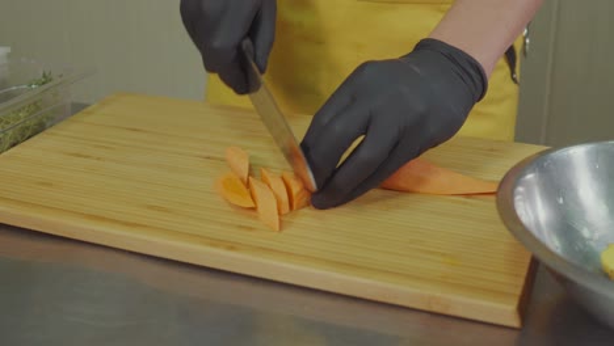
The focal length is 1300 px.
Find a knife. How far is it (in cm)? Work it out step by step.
Position in the image: (276, 119)
Opposite edges: (242, 42), (312, 192)
Span in pixels = √((312 − 242)² + (192 − 42)²) = 166 px
Physical span ≈ 15.6 cm
Depth = focal length × physical span / span in pixels = 1300 × 15.6 / 166 = 122.2 cm
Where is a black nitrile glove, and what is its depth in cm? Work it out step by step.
Position in the image: (390, 118)
Opposite edges: (314, 174), (470, 57)
Span in pixels = √((470 − 314)² + (174 − 57)²) = 195 px
Physical span ≈ 18.5 cm
Depth = focal length × physical span / span in pixels = 1300 × 18.5 / 195 = 123.3 cm
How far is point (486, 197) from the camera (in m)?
1.269
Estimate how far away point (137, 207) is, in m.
1.246
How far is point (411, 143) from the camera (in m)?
1.235
